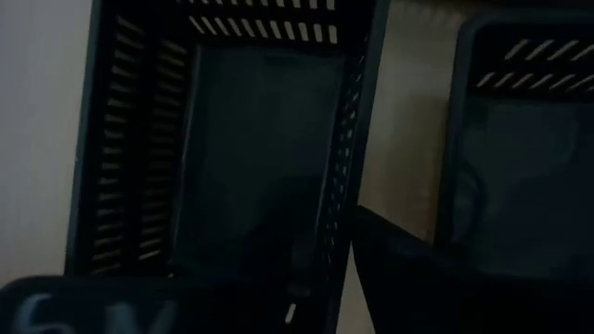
**Question:** Please estimate how far the surface at (x=159, y=155) lies from the surface at (x=159, y=179). (Unit: centimetres)
**Answer:** 1.3 centimetres

**Question:** what is distance of the surface at (x=273, y=22) to the camera
(Unit: centimetres)
**Answer:** 15.0 centimetres

**Question:** Depth estimate for the surface at (x=159, y=179), please. (Unit: centimetres)
**Answer:** 16.5 centimetres

